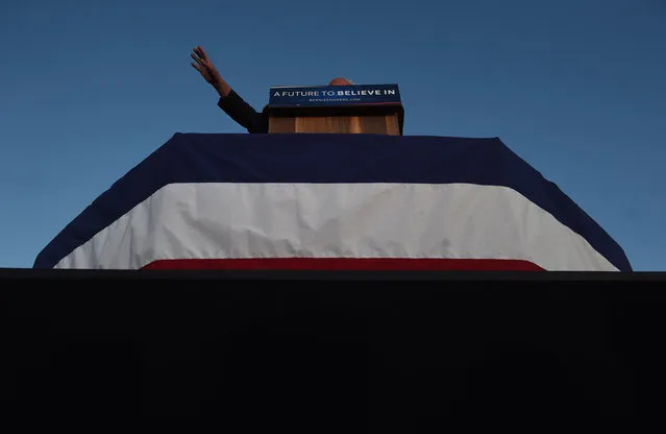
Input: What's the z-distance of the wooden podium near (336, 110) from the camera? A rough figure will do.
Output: That's 11 feet.
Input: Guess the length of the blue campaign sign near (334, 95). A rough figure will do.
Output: Roughly 2 feet.
